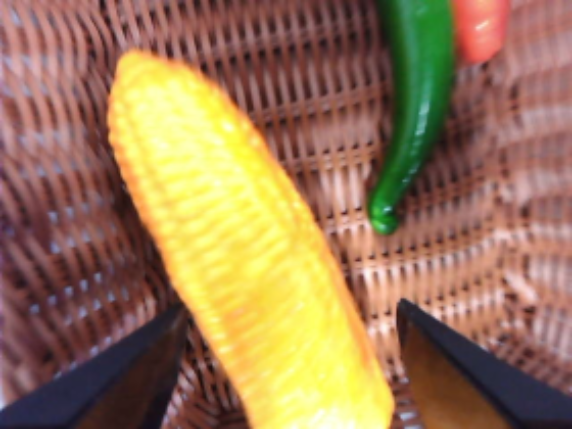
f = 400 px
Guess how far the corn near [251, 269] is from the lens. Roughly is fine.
Around 11 cm.
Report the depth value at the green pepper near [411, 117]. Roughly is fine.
Roughly 13 cm.
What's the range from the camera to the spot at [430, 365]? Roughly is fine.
Maybe 10 cm.
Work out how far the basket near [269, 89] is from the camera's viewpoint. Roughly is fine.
The basket near [269, 89] sits about 15 cm away.
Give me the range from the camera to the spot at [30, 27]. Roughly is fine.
It's about 12 cm away.
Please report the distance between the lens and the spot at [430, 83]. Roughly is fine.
The camera is 13 cm from the spot at [430, 83].
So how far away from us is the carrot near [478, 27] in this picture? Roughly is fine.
The carrot near [478, 27] sits about 13 cm away.
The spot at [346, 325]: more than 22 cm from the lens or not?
No
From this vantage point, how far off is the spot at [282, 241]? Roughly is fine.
Its depth is about 11 cm.
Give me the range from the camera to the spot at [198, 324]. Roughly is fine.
I'd estimate 12 cm.
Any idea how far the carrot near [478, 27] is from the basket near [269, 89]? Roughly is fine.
roughly 7 cm
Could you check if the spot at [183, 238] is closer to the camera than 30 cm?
Yes
